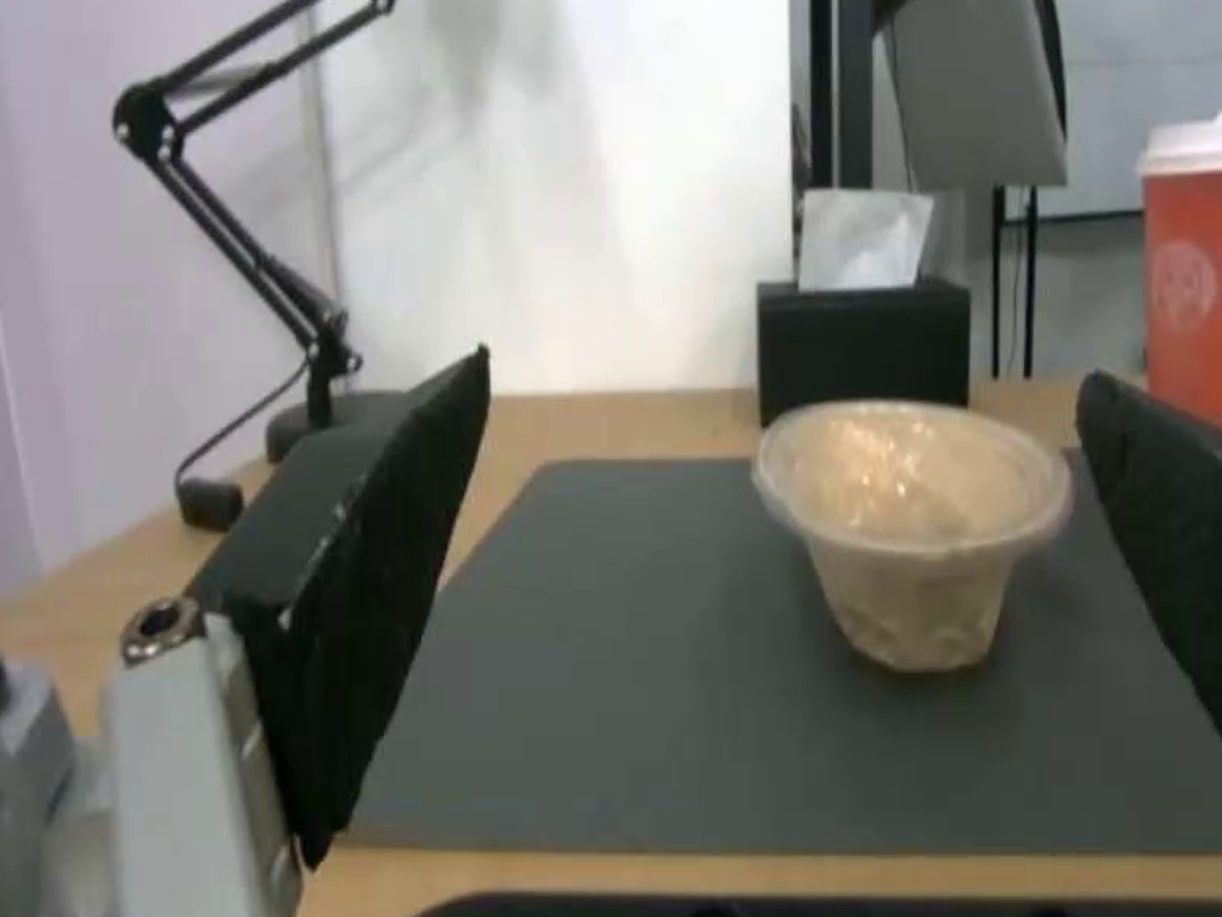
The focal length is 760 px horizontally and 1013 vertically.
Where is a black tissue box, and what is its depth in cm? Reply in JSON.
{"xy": [831, 343], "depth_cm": 70.9}
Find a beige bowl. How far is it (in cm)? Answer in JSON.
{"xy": [914, 500], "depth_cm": 44.8}
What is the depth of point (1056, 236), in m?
2.780
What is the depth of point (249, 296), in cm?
87.6
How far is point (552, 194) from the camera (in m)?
0.867
